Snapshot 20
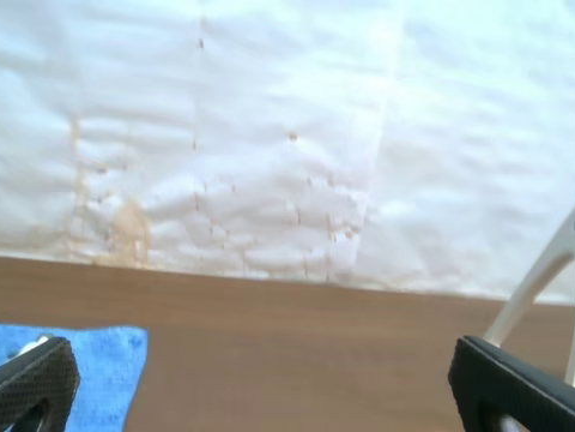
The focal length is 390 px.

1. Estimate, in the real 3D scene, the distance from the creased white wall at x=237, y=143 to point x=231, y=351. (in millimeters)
318
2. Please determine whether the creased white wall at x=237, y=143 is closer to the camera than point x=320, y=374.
No
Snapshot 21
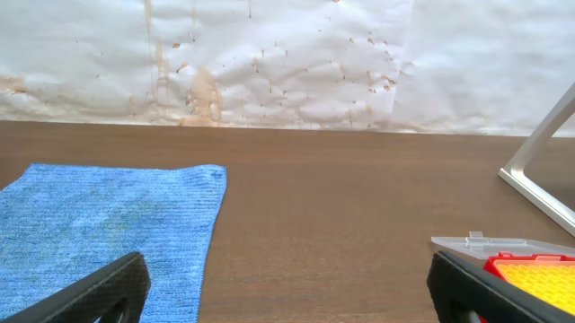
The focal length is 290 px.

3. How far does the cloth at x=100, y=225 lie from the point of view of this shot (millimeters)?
346
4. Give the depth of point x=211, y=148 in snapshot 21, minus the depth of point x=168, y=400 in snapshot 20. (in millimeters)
143
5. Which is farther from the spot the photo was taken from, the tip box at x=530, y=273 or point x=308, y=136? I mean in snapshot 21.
point x=308, y=136
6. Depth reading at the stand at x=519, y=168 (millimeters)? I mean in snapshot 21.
480
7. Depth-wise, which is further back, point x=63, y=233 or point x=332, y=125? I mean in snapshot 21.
point x=332, y=125
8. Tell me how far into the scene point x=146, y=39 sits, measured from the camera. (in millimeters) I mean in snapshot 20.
556
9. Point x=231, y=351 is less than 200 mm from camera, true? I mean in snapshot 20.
No
